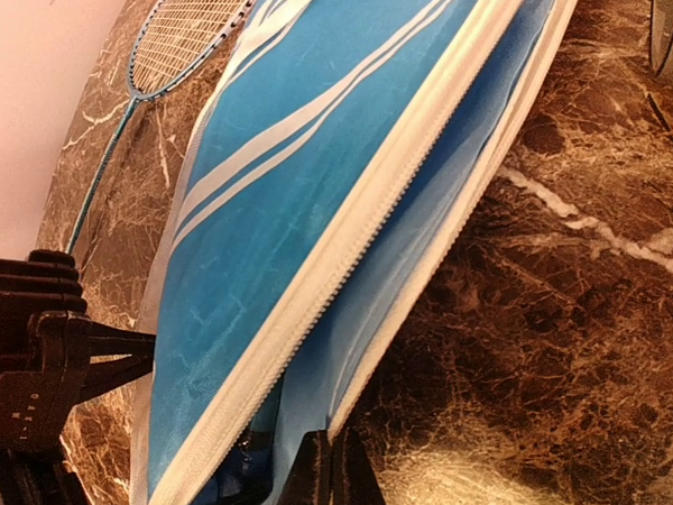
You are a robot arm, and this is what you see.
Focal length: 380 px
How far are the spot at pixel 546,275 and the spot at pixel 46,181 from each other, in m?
0.640 meters
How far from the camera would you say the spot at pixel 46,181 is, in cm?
47.2 centimeters
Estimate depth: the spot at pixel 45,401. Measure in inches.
2.6 inches
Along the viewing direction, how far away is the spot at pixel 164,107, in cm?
28.2 centimeters
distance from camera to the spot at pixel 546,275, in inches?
4.7 inches
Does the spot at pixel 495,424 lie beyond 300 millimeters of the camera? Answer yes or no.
No
